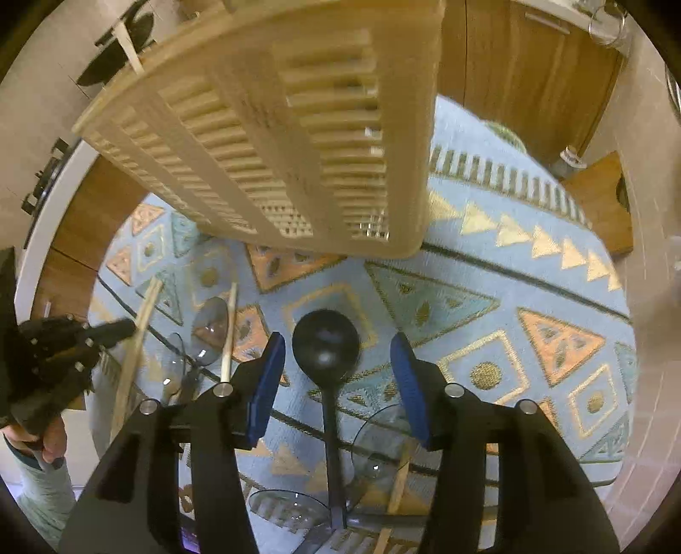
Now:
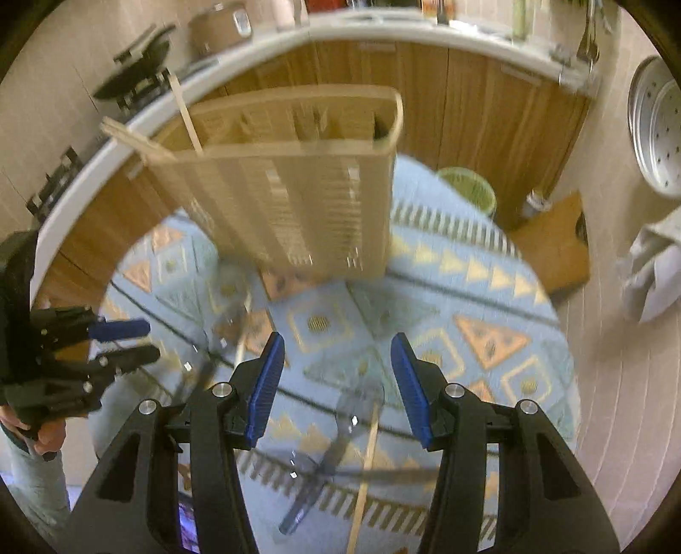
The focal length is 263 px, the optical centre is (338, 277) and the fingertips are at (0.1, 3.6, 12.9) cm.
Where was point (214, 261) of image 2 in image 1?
[193, 241]
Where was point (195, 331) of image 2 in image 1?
[175, 333]
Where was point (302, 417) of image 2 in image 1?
[308, 451]
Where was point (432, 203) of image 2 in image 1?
[478, 148]
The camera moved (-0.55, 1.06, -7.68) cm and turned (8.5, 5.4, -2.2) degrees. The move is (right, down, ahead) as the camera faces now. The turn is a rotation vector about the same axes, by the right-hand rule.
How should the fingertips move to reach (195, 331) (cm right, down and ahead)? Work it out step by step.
Same point in image 1: (175, 333)
Lens distortion: too large to triangulate
Estimated depth: about 23.8 cm
Right of the camera: about -14.7 cm
Down from the camera: about 5.5 cm
From the fingertips = (right, down, depth) - fingertips = (-14.7, 5.5, 23.8) - (0.1, 3.6, 12.9) = (-14.8, 1.9, 10.9) cm
Would closing now pinch that exact spot? no
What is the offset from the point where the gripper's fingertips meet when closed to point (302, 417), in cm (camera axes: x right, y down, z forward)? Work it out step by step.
Same point in image 1: (308, 451)
Lens distortion: too large to triangulate
Estimated depth: about 19.4 cm
Right of the camera: about -3.0 cm
Down from the camera: about 11.5 cm
From the fingertips = (right, down, depth) - fingertips = (-3.0, 11.5, 19.4) - (0.1, 3.6, 12.9) = (-3.1, 7.9, 6.5) cm
Would closing now pinch that exact spot? no
